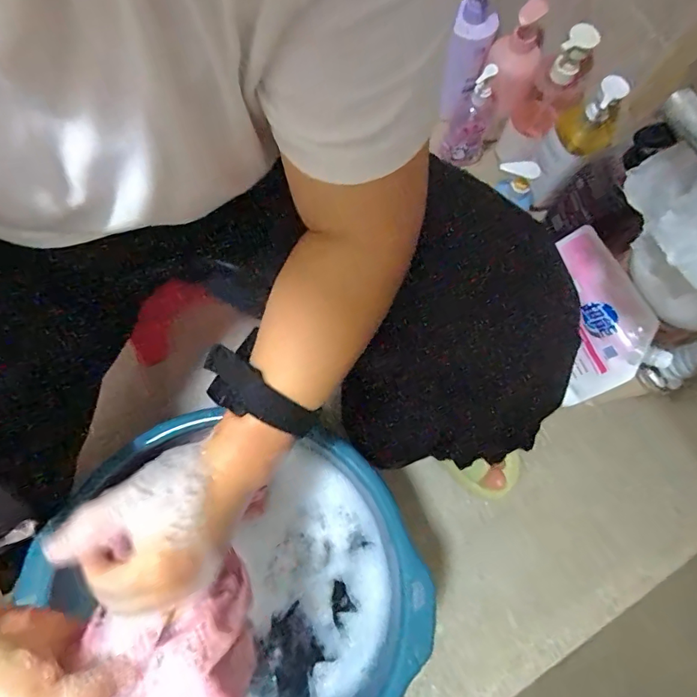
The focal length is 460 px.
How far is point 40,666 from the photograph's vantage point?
0.899 feet

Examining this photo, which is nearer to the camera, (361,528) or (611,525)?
(361,528)

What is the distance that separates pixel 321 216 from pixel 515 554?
62.7 cm

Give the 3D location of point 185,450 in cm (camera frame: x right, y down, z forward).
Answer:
(-11.4, 7.1, 32.2)

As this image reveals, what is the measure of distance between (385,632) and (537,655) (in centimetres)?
30.3

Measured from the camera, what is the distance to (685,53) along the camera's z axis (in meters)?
0.502

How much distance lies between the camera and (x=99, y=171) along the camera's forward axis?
25.2 centimetres

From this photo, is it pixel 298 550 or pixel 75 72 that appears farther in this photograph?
pixel 298 550

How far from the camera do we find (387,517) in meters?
0.490

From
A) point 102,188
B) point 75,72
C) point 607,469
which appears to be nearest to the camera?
point 75,72

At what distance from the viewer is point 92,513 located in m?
0.280

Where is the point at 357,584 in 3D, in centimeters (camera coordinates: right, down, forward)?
(1.0, 26.7, 52.1)

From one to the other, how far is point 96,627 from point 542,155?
0.834m

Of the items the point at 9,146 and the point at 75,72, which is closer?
the point at 75,72

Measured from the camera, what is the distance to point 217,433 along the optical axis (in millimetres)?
321

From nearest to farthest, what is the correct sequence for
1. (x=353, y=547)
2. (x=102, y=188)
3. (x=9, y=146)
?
(x=9, y=146) → (x=102, y=188) → (x=353, y=547)

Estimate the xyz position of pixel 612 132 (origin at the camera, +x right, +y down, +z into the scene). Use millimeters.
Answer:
(367, -301, 642)

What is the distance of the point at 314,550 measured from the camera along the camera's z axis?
1.767 feet

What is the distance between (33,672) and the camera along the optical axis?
0.270 m

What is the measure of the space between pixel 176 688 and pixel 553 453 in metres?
0.628

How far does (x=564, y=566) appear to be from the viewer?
69.1 cm

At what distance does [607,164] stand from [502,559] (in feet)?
1.983

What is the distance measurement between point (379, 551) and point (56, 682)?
1.066 feet
